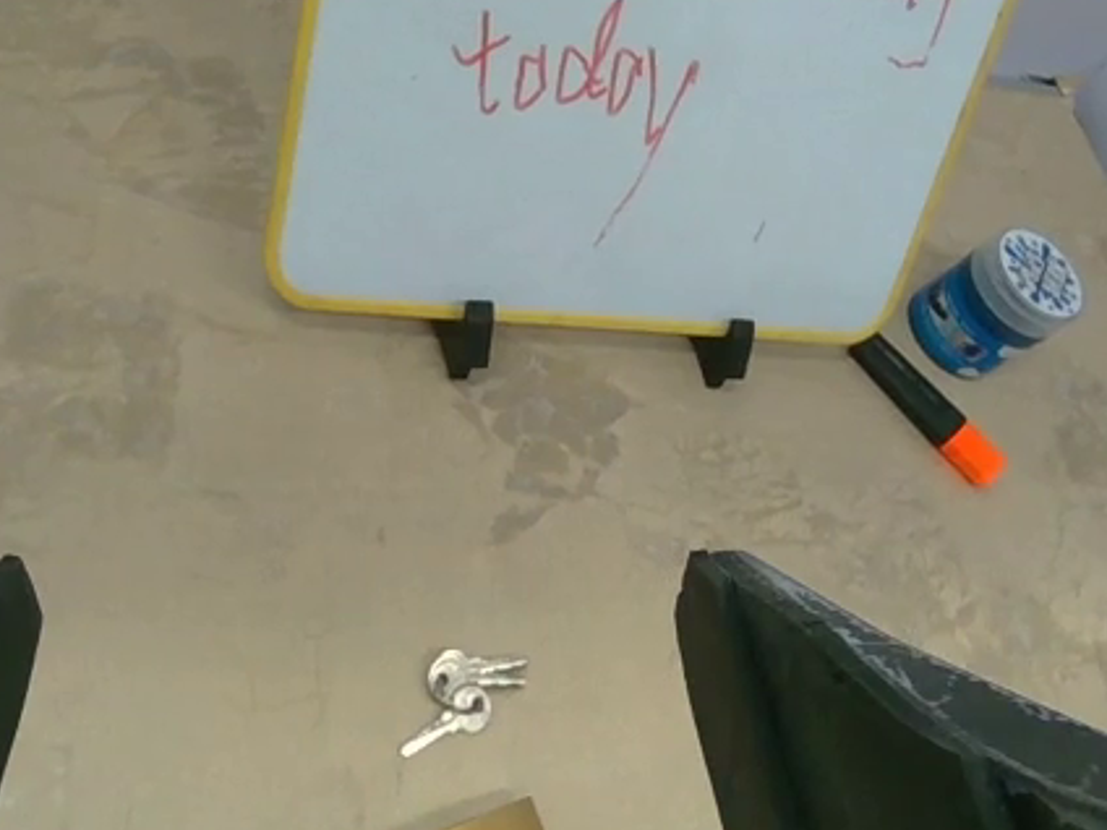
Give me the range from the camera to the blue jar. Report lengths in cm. approximately 61.9 cm
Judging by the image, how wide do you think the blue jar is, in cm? approximately 6.0 cm
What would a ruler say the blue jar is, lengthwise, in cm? approximately 9.2 cm
